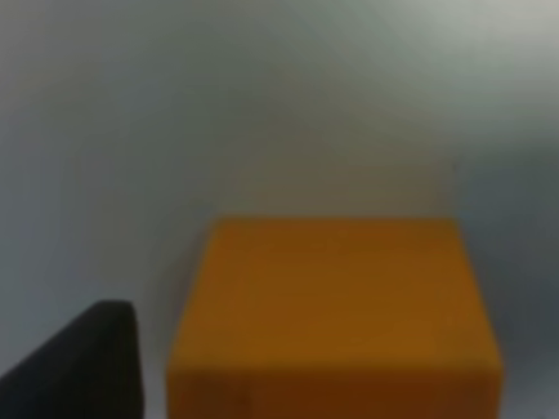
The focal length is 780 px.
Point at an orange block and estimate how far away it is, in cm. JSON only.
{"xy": [330, 331], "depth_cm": 10.8}
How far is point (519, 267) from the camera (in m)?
0.147
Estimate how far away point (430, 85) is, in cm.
13.4
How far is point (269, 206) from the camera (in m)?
0.142
